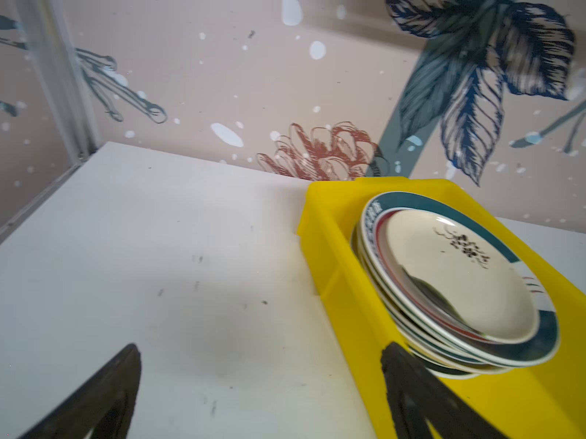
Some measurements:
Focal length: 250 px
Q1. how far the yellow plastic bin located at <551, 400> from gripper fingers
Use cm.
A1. 37.2 centimeters.

